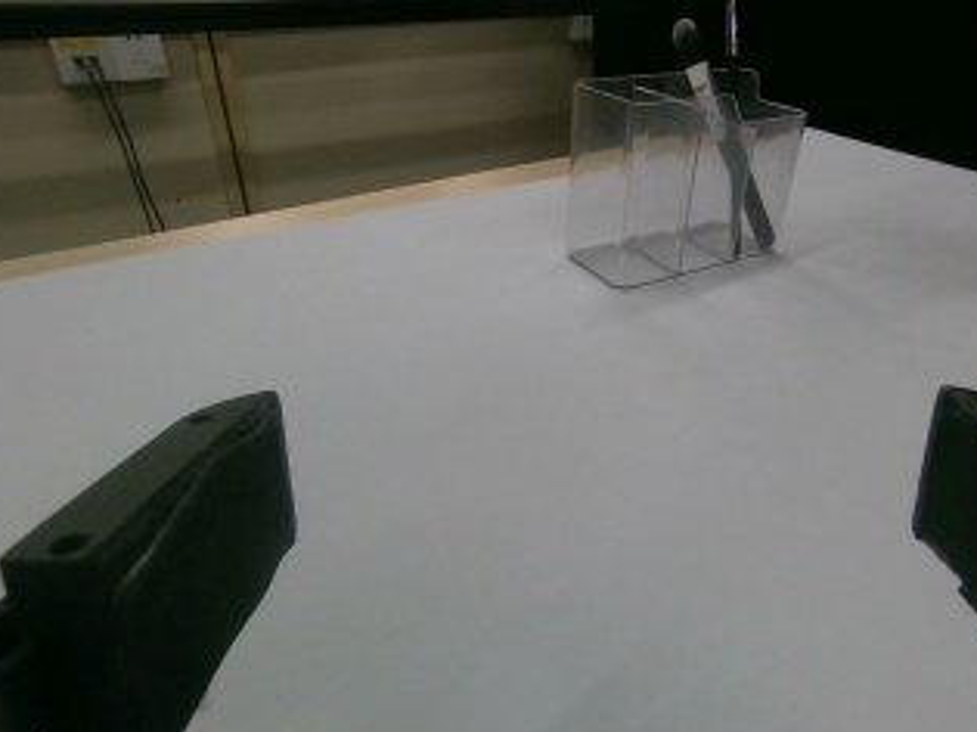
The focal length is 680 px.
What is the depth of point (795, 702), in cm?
17.6
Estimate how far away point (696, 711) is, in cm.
17.4
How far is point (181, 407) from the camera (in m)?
0.275
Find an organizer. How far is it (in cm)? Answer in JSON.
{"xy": [683, 159], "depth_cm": 35.0}
